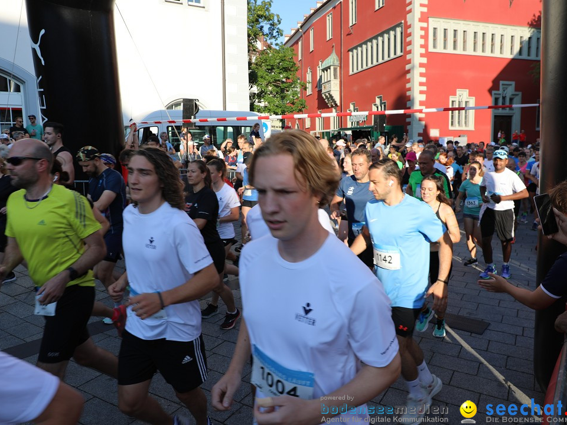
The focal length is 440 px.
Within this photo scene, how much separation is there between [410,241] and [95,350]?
2445 mm

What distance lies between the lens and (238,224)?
11.6 meters

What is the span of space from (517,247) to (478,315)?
14.6 ft

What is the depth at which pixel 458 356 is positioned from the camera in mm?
4193

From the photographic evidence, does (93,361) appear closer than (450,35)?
Yes

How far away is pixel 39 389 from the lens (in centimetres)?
123

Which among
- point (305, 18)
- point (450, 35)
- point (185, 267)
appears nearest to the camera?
point (185, 267)

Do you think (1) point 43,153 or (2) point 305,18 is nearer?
(1) point 43,153

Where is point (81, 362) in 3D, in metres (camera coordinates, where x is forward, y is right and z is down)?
(3.05, -1.42, 1.06)

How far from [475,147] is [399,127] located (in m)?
10.1

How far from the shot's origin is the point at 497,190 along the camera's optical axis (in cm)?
712

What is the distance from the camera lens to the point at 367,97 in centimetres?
3515

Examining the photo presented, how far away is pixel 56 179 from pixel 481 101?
1287 inches

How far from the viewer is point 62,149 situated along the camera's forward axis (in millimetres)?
6266

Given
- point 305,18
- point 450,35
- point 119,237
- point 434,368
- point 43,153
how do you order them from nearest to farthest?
point 43,153, point 434,368, point 119,237, point 450,35, point 305,18

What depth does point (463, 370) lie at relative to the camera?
12.8 ft

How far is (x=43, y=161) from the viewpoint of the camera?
3.04 m

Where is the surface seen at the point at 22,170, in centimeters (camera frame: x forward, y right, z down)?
(294, -177, -28)

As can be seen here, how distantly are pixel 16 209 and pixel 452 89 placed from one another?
3141 cm

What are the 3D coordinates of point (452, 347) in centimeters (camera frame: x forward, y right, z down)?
(440, 170, 136)

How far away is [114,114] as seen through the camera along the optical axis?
784 centimetres

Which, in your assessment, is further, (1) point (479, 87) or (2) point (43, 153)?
(1) point (479, 87)

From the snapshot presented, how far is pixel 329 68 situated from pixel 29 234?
132 ft
